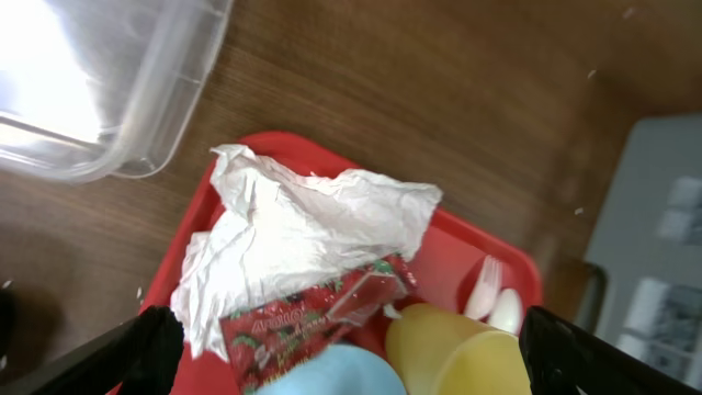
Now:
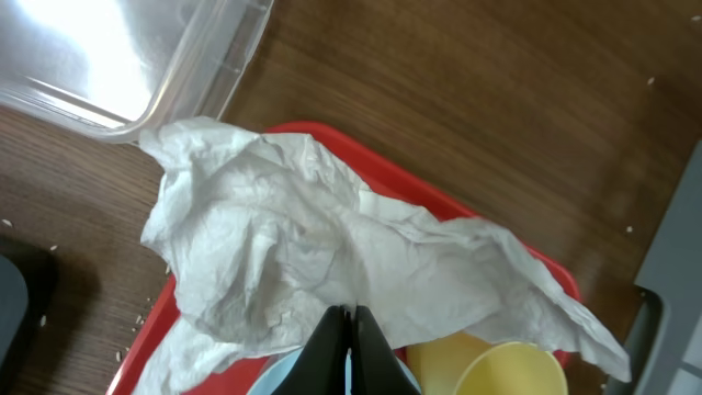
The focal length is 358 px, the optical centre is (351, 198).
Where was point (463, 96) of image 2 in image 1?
[425, 95]
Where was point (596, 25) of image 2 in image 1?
[542, 22]
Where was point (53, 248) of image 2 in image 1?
[6, 284]
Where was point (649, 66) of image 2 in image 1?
[590, 59]
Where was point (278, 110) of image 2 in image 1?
[242, 120]
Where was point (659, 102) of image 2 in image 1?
[599, 93]
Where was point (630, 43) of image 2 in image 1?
[572, 38]
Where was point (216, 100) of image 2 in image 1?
[176, 114]
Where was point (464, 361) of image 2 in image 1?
[443, 355]
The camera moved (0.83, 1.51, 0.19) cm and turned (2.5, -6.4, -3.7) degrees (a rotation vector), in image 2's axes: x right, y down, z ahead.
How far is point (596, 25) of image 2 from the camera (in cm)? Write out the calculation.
In image 1: (542, 22)
Lens distortion: small
With the camera's turn undone = (542, 22) rotated by (-2.5, 6.4, 3.7) degrees = (604, 44)
Parallax in y = 44 - 25 = 19 px
Pixels from centre = 44 - 198 = -154 px
Depth = (focal length * move down - pixels from centre * move ahead) / parallax = (358 * 1.51 - (-154) * 0.19) / 19 = (540.58 - (-29.26)) / 19 = 569.84 / 19 = 30.0 cm
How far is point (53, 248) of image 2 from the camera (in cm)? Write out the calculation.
In image 1: (6, 284)
Lens distortion: small
With the camera's turn undone = (6, 284) rotated by (-2.5, 6.4, 3.7) degrees = (68, 272)
Parallax in y = 272 - 248 = 24 px
Pixels from centre = 272 - 198 = 74 px
Depth = (focal length * move down - pixels from centre * move ahead) / parallax = (358 * 1.51 - 74 * 0.19) / 24 = (540.58 - 14.06) / 24 = 526.52 / 24 = 21.9 cm
